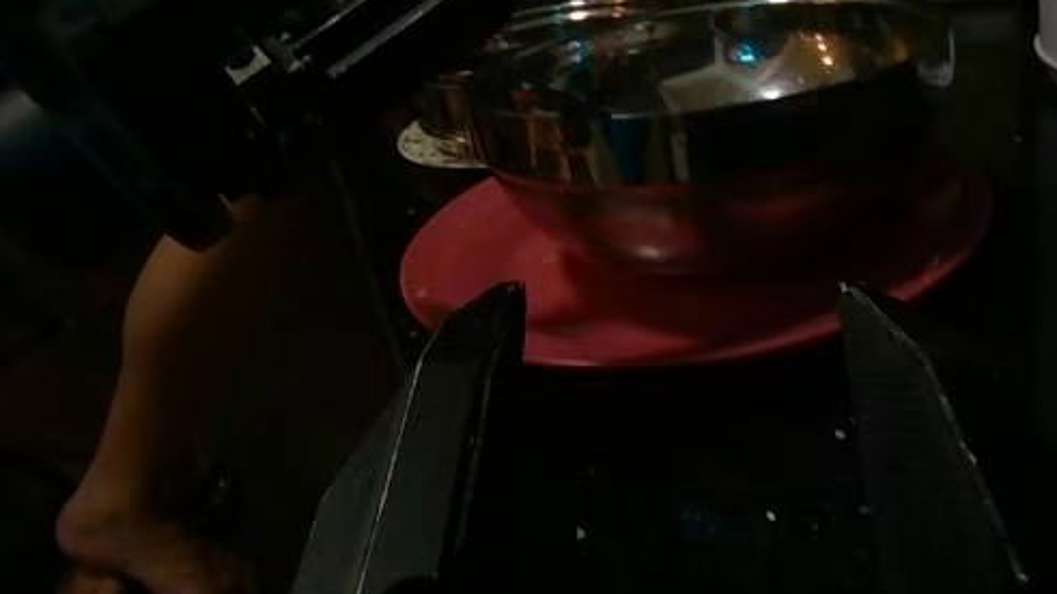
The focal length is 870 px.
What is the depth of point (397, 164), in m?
0.527
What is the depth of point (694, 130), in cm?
23.6
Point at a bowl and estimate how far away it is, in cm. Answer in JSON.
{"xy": [733, 134], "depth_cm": 23.6}
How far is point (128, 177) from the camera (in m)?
0.176
